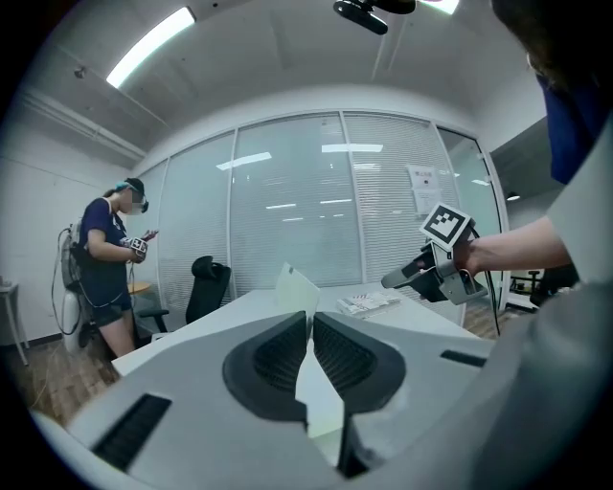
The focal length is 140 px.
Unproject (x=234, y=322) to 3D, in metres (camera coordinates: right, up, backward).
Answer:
(-0.321, -0.341, -0.533)

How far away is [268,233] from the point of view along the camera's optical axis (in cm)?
112.4

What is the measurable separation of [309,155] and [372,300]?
118.8 centimetres

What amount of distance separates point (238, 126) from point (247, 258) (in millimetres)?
1389

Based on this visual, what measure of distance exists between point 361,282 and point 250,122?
6.177 ft

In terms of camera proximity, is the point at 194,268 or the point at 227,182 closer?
the point at 194,268

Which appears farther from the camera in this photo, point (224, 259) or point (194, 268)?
point (224, 259)

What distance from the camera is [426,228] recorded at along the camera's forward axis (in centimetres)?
20.3

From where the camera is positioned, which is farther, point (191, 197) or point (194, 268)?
point (191, 197)

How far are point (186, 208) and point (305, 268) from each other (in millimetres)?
1345

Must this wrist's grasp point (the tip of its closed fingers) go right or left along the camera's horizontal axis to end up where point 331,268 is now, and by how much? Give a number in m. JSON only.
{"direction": "right", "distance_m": 0.163}

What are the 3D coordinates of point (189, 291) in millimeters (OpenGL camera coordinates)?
(-1179, -482, -1143)

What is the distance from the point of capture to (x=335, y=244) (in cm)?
108.6

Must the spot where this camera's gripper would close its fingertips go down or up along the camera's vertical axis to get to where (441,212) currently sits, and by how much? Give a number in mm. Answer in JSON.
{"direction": "up", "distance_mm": 103}

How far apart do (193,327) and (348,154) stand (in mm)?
1532

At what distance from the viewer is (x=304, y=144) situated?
115.4 cm

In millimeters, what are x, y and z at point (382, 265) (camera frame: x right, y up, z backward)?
(573, -181, -1055)

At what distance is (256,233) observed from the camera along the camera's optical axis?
3.710 ft

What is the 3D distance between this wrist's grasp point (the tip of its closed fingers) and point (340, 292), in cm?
85.9

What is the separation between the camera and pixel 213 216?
1.166m

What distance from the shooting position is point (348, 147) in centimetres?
112.6

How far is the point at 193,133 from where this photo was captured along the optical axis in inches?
50.02

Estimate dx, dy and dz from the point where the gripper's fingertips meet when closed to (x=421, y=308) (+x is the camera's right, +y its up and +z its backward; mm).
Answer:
(463, -224, -375)

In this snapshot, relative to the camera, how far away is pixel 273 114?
3.967 feet

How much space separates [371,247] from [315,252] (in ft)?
1.418
